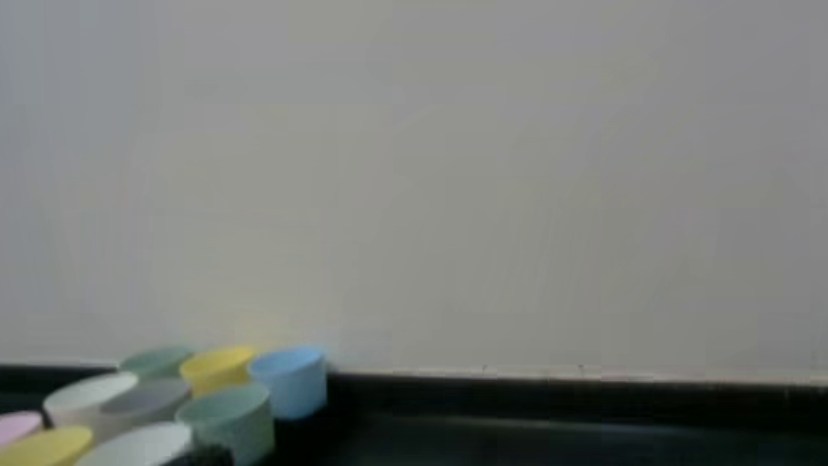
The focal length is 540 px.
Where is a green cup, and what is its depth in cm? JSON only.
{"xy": [155, 364], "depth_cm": 62.3}
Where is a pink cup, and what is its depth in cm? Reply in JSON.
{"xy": [5, 429], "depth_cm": 47.9}
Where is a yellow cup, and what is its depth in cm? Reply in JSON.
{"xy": [212, 372], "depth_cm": 55.6}
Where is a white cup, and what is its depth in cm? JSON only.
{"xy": [144, 448], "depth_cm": 41.8}
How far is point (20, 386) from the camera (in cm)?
77.3
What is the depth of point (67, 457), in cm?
40.7
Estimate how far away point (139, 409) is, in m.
0.518
